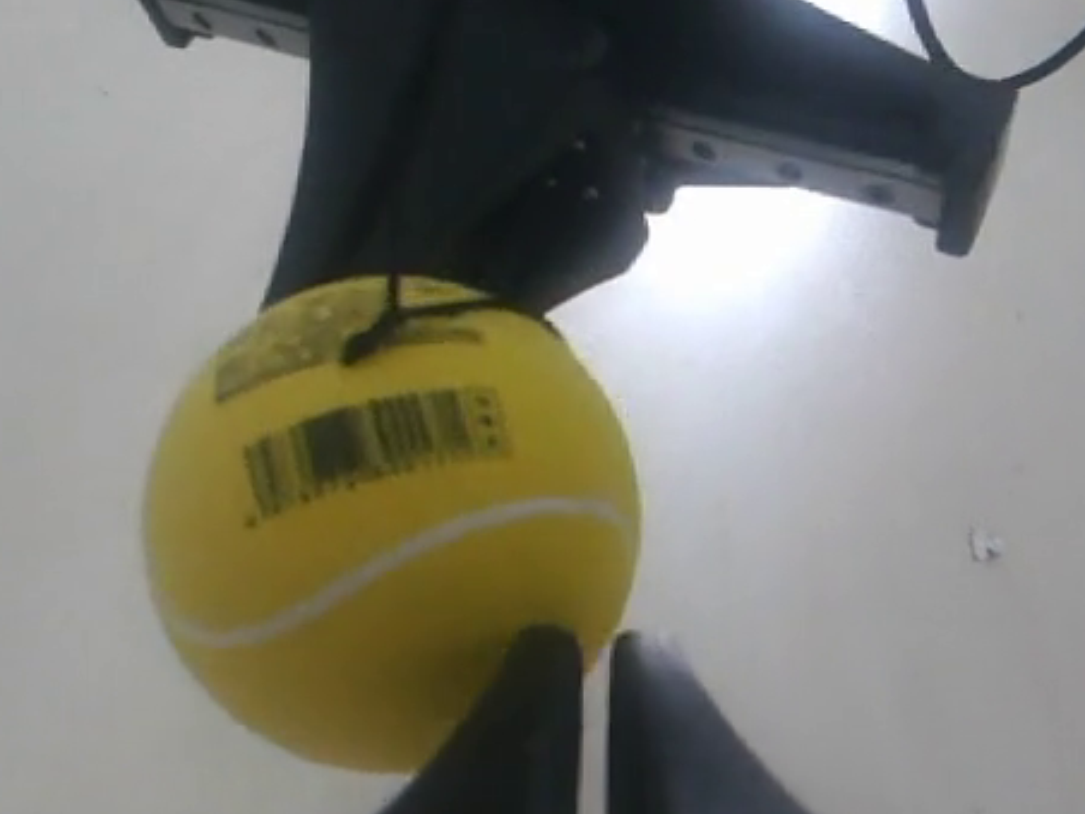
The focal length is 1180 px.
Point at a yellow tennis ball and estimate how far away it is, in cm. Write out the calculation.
Pixel: (363, 524)
Edge pixels: (174, 640), (594, 384)
Size in the image = √((594 − 174)² + (640 − 384)²) = 492 px
Physical size ≈ 5.1 cm
Distance from the camera = focal length × physical size ÷ size in the image = 1180 × 5.1 ÷ 492 = 12.2 cm
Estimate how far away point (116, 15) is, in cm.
45.4
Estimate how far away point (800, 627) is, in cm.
26.7
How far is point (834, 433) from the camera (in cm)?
32.2
